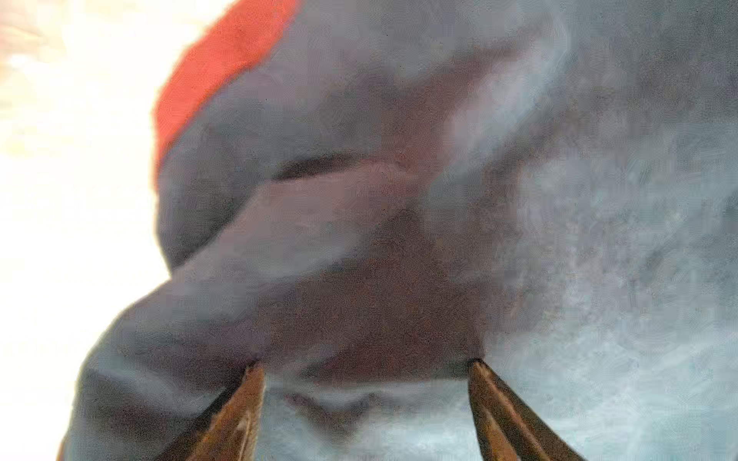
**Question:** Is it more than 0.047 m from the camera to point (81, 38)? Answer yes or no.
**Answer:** yes

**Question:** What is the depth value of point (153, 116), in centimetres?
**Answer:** 8.5 cm

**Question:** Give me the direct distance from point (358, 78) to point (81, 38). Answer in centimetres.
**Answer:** 8.5 cm

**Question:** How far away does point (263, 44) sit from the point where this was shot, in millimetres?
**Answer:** 85 mm

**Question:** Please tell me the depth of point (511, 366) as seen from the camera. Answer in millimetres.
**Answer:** 100 mm

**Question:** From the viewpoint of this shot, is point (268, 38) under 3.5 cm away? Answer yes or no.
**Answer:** no

